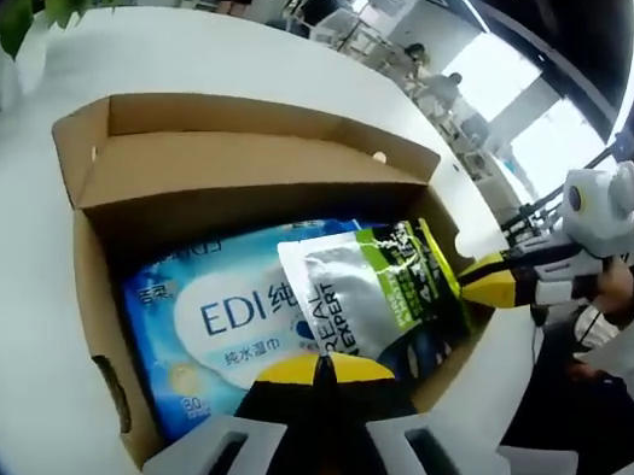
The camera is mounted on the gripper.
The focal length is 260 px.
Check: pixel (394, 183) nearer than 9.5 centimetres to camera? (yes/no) no
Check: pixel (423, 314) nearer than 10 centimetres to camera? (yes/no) no
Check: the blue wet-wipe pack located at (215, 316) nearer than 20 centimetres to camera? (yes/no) yes
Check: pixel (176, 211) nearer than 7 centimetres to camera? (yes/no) no
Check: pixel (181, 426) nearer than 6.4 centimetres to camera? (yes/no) no
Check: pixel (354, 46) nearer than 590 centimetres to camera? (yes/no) yes
